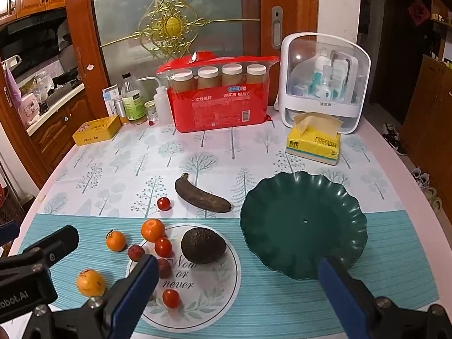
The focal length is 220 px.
### Which of the dark green scalloped bowl and the white plastic storage case is at the greater distance from the camera?
the white plastic storage case

### What's the depth to the yellow tissue pack at (x=313, y=137)?
around 48.8 cm

### Please work out how wide the dark avocado is.
around 6.6 cm

### How far from the camera would you say the dark avocado is?
around 31.3 cm

